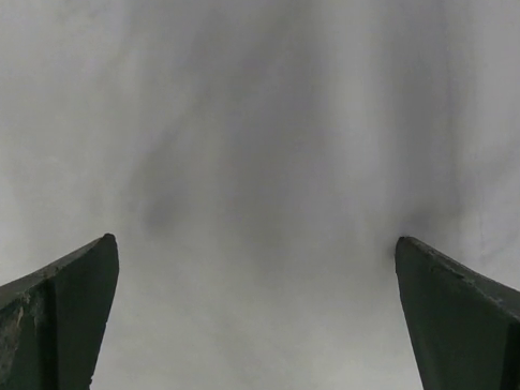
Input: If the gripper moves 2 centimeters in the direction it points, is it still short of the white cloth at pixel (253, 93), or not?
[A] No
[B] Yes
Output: B
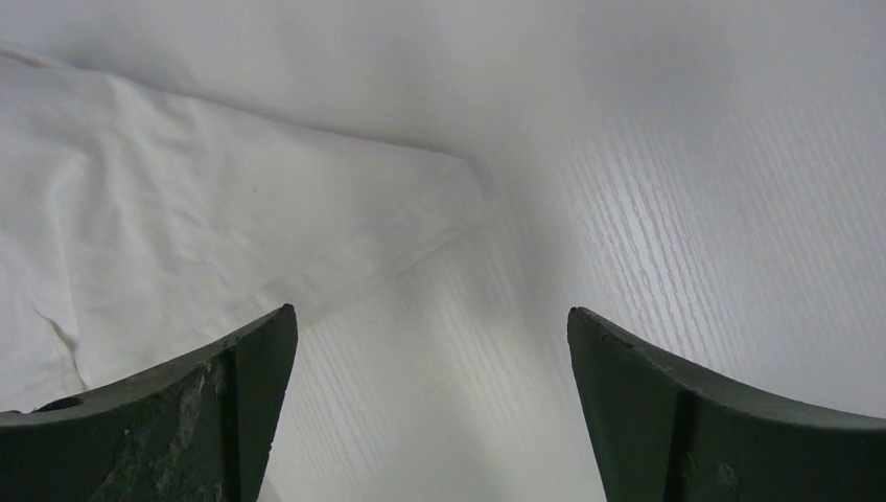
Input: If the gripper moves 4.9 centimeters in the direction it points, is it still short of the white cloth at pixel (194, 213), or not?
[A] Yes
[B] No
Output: A
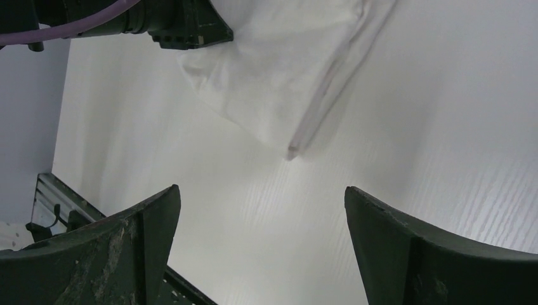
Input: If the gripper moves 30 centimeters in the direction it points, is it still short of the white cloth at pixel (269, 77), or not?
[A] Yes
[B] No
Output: B
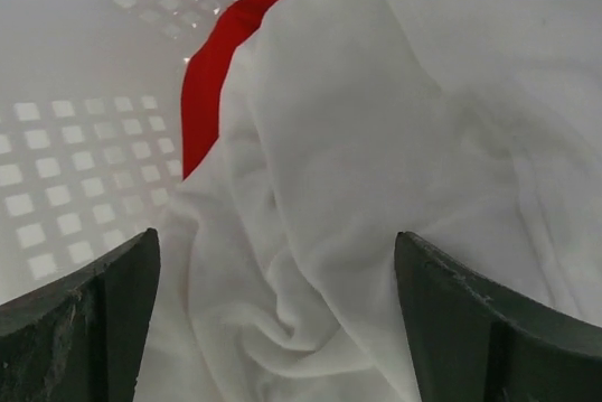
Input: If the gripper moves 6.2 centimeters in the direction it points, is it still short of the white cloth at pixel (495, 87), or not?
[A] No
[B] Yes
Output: A
